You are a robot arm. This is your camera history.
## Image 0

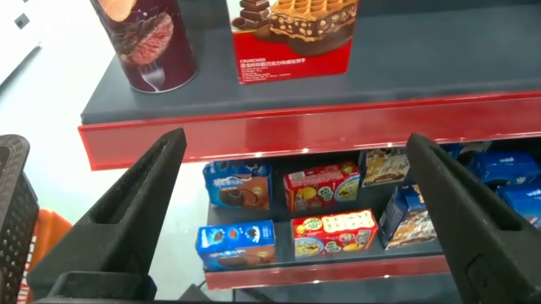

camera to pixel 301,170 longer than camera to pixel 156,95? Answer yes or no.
Yes.

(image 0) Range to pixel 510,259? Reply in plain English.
Judging by eye, pixel 510,259 is 6.9 cm from the camera.

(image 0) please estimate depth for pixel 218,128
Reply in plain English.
The z-distance from the camera to pixel 218,128 is 23.8 cm.

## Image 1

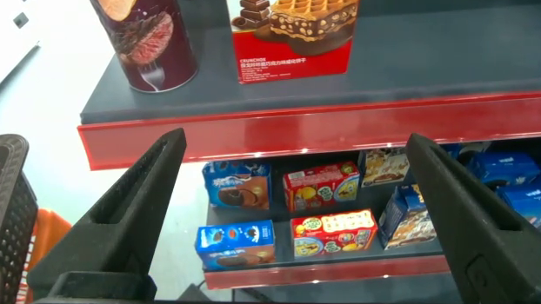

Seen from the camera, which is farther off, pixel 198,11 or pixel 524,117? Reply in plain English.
Depth comparison of pixel 198,11 and pixel 524,117: the farther is pixel 198,11.

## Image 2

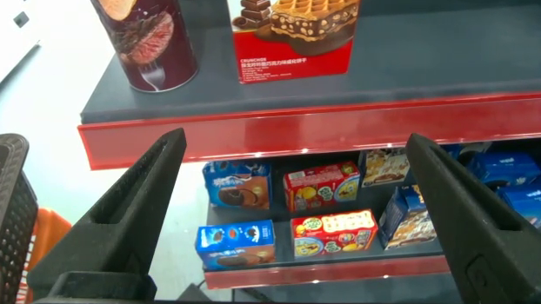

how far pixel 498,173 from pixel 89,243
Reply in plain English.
Pixel 89,243 lies at a distance from pixel 498,173 of about 63.9 cm.

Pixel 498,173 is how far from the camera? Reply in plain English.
In this image, the depth of pixel 498,173 is roughly 51.1 cm.

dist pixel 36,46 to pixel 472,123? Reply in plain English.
The segment joining pixel 36,46 and pixel 472,123 has a length of 287.3 cm.

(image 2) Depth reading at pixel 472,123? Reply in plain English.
The depth of pixel 472,123 is 23.8 cm.

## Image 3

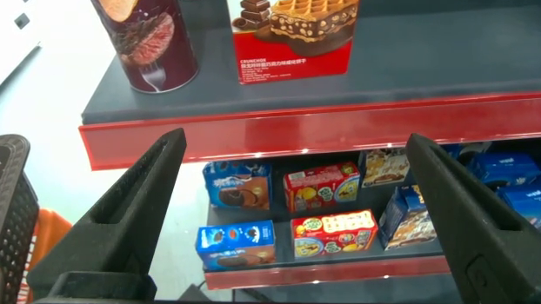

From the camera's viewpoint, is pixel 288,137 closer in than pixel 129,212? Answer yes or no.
No.

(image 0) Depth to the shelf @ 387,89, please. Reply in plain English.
From the lens, the shelf @ 387,89 is about 23.7 cm away.

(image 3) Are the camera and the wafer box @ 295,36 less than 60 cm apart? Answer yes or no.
Yes.

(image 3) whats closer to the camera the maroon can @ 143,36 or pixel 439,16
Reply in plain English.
In the comparison between the maroon can @ 143,36 and pixel 439,16, the closer to the camera is the maroon can @ 143,36.

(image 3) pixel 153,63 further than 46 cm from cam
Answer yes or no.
No.

